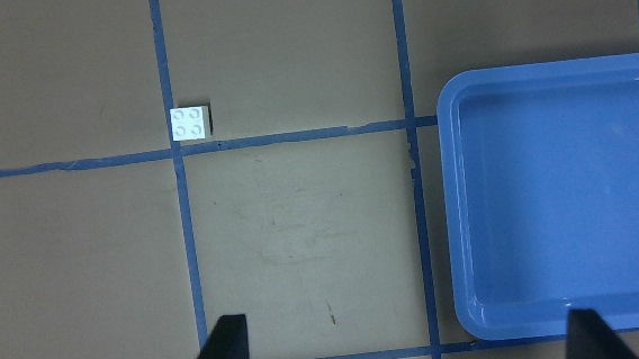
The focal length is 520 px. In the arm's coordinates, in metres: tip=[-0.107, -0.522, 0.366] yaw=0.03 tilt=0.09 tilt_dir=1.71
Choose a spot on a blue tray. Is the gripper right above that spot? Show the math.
Blue tray: pixel (581, 164)
Spot straight below the gripper: (382, 181)
Error right in the image ≈ 0.201 m
Error up in the image ≈ 0.014 m
Image right, in the arm's axes = (cos(yaw), sin(yaw)) = (cos(0.03), sin(0.03)) = (1.000, 0.030)
Image up, in the arm's axes = (-sin(yaw), cos(yaw)) = (-0.030, 1.000)
Move = error right * image right + error up * image up = 0.201 * (1.000, 0.030) + 0.014 * (-0.030, 1.000) = (0.201, 0.020) m
Goal = tip + move = (-0.107, -0.522) + (0.201, 0.020) = (0.094, -0.502) m
Distance to move = sqrt(0.201^2 + 0.020^2) = 0.202 m
Lined up (within 0.02 m)? 0.202 >= 0.02, so no
